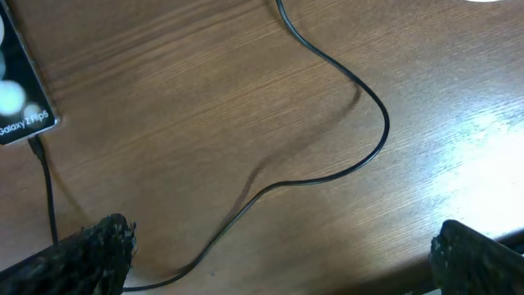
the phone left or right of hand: left
